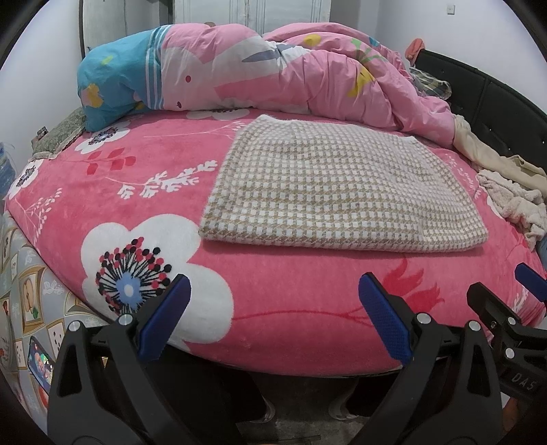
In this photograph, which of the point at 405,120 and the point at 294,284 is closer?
the point at 294,284

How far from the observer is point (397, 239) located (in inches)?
9.07

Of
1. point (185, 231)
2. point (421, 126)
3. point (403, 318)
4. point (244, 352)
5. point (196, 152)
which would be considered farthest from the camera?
point (421, 126)

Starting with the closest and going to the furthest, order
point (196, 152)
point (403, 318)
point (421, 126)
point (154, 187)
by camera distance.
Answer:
point (403, 318) < point (154, 187) < point (196, 152) < point (421, 126)

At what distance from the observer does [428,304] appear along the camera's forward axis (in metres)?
0.198

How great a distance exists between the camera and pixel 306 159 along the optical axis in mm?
303

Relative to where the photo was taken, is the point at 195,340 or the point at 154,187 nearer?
the point at 195,340

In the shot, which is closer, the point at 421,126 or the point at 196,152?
the point at 196,152

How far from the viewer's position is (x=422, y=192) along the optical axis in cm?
27.6

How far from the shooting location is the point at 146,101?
50.3 cm

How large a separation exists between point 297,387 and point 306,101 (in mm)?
847

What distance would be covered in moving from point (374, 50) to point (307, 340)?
73.9 centimetres

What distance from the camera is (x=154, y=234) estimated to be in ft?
0.793

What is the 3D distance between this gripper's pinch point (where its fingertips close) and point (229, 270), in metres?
0.108

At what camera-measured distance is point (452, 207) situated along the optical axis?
264 millimetres

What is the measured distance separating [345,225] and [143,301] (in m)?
0.258

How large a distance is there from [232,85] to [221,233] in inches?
17.04

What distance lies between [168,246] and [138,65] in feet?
1.902

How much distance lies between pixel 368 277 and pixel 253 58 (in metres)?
0.533

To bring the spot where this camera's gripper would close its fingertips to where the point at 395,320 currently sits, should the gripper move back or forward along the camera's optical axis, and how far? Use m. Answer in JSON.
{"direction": "back", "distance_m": 0.062}

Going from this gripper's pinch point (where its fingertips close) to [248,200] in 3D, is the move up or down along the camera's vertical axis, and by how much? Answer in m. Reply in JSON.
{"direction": "up", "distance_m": 0.057}

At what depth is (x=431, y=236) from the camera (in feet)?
0.792

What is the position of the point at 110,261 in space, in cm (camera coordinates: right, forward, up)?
(-21.8, 21.1, -5.8)

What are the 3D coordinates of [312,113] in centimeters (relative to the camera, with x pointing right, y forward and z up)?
(10.7, 54.1, 29.7)

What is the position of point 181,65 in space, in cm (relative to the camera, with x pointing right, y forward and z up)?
(-25.6, 41.9, 41.8)

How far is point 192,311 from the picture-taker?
19.8 cm

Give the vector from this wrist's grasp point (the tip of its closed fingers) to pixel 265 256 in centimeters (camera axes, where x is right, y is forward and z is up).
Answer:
(-1.1, 10.4, -0.9)
